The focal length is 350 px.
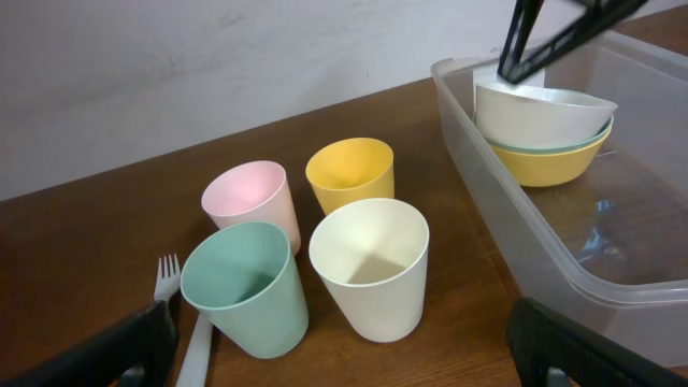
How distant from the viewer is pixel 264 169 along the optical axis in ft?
1.084

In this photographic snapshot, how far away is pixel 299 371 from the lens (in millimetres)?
252

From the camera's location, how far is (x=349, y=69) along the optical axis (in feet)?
1.906

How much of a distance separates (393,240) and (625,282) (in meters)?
0.170

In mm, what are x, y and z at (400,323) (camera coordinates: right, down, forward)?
(37, 87, 236)

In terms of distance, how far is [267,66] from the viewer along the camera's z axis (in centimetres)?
55.3

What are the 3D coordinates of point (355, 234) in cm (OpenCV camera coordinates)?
(0.7, 3.0, 26.2)

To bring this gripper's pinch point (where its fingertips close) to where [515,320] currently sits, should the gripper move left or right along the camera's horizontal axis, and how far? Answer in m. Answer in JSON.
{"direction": "right", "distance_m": 0.046}

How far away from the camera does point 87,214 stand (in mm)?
502

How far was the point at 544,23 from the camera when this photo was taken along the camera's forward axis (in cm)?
58.7

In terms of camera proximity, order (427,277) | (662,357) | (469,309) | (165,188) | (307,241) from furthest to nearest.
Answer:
(165,188) > (307,241) > (427,277) > (469,309) > (662,357)

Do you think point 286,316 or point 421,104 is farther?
point 421,104

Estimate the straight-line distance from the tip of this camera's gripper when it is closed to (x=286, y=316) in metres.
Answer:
0.160

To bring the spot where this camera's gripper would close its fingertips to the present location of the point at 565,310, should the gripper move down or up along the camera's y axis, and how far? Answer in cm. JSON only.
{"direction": "down", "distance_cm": 2.9}

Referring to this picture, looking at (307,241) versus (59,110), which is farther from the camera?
(59,110)

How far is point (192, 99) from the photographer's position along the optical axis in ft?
1.844

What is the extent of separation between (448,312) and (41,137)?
2.168 ft

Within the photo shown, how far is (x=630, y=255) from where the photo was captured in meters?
0.266

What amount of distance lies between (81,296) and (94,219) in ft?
0.517

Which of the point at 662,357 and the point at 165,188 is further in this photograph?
the point at 165,188

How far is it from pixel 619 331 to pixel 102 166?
711 millimetres

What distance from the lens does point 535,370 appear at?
8.3 cm

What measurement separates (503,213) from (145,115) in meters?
0.556

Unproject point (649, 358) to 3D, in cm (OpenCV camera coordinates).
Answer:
(16.8, 9.1, 19.2)

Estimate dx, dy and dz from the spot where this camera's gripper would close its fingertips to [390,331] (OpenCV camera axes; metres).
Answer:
(0.032, 0.062, 0.147)

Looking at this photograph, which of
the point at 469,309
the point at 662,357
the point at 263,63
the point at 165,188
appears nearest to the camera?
the point at 662,357

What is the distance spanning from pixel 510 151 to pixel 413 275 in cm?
19.3
